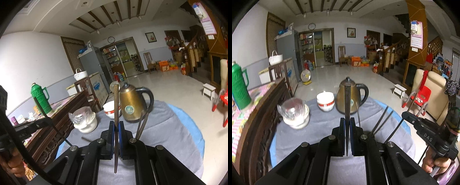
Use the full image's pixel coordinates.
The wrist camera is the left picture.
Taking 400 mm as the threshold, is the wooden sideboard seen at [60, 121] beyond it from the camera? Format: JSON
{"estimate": true}
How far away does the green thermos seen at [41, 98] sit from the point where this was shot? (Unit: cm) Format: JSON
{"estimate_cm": 56}
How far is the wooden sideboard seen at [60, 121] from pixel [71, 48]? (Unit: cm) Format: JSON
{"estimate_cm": 286}
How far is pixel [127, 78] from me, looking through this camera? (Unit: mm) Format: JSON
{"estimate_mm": 4419}
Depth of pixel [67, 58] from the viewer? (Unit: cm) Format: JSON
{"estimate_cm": 217}
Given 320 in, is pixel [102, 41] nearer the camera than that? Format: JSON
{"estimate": true}
